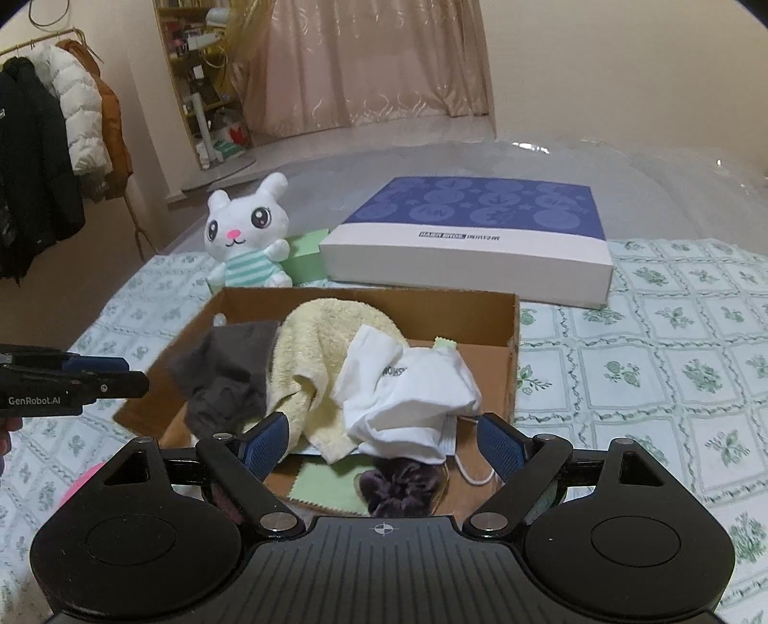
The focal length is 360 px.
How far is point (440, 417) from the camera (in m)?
0.23
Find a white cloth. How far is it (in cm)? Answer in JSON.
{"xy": [396, 393], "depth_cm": 23.9}
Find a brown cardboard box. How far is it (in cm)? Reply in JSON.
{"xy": [481, 321], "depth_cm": 32.8}
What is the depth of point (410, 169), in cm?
83.5
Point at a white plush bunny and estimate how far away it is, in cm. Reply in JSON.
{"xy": [246, 228], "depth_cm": 42.0}
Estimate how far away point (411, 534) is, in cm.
5.8
